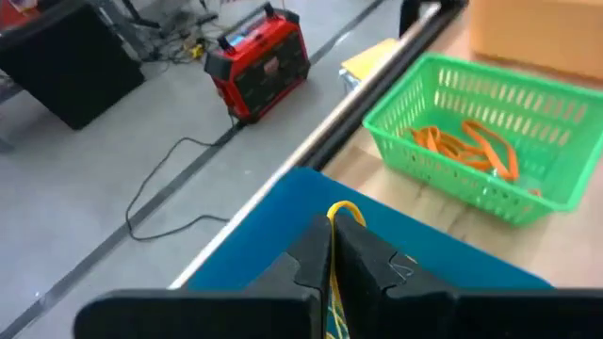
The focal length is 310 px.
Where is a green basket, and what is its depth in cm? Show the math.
Position in the image: (543, 113)
Edges: (466, 202), (499, 68)
Span in the image = sqrt((499 - 466)^2 + (202 - 68)^2) = 138 px
Physical span: about 11.8 cm
Depth = focal length * physical span / span in the image = 310 * 11.8 / 138 = 26.5 cm
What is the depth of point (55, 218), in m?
1.604
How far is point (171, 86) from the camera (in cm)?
210.2
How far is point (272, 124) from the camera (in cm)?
161.4
